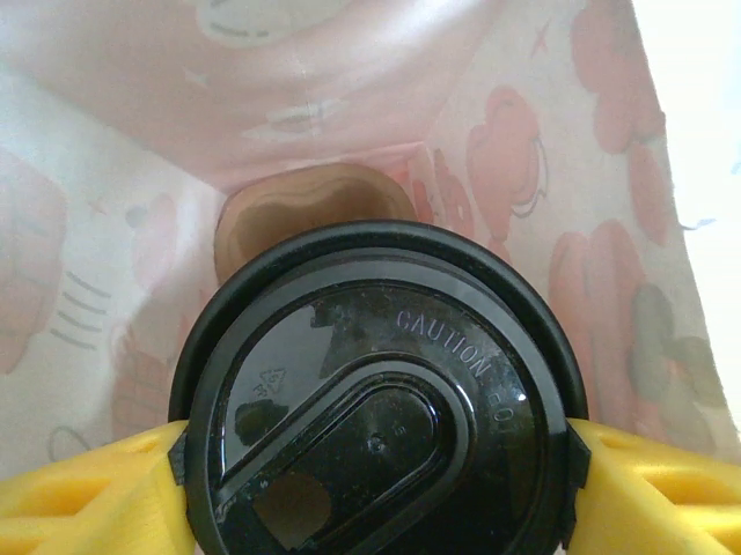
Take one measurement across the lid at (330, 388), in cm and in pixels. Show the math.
True size ≈ 8.4 cm
Edges: (174, 388), (581, 388)
Size in pixels = 581 - 174 = 407 px
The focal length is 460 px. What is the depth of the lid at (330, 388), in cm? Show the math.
Depth = focal length * true size / size in pixels = 460 * 8.4 / 407 = 9.5 cm
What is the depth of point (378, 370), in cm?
8.6
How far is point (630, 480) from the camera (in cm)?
6.6
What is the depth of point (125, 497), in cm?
6.3
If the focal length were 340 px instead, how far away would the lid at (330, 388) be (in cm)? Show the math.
Depth = focal length * true size / size in pixels = 340 * 8.4 / 407 = 7.0 cm
